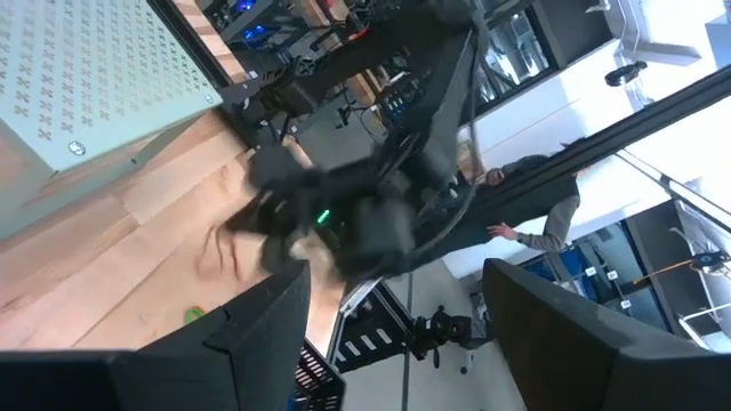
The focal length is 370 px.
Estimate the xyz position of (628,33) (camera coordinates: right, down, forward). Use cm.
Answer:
(255.7, -172.1, 358.4)

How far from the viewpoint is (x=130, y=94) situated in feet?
0.964

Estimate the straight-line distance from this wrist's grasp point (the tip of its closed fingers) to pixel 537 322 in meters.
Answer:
0.041

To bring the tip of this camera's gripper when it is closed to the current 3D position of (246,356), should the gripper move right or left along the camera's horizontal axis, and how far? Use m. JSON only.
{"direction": "left", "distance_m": 0.031}

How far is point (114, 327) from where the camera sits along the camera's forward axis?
33.4cm

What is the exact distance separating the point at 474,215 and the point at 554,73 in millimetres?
3959

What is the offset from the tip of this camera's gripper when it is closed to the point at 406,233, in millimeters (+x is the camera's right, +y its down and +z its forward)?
(27, 4, 249)

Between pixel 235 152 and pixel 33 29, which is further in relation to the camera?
pixel 235 152

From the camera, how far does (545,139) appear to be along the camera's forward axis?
3.985m

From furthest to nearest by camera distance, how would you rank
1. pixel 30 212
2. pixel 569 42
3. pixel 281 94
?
1. pixel 569 42
2. pixel 281 94
3. pixel 30 212

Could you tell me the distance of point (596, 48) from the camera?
3822 millimetres

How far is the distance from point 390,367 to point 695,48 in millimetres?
3677

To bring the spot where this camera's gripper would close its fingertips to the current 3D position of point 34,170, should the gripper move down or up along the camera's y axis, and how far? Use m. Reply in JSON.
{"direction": "up", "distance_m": 0.042}

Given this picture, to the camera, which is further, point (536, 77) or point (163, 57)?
point (536, 77)

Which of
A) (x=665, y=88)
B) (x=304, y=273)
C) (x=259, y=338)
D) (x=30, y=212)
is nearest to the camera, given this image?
(x=259, y=338)

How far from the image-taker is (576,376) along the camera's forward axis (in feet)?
0.220

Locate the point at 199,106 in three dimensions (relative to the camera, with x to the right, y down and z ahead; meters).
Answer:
(-0.167, -0.101, 0.364)

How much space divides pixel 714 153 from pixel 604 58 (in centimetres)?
138.1

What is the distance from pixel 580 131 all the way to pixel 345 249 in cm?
428.0

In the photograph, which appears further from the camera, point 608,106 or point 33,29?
point 608,106

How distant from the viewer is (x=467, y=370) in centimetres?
373.7

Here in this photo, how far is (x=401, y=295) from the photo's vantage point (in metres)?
3.175

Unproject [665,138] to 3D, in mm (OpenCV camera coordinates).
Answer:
(2721, -645, 3345)

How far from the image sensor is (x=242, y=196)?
58.9 cm

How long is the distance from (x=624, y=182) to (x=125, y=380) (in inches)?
178.79

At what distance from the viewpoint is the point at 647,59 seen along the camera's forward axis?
3517mm

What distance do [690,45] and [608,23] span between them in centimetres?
83.2
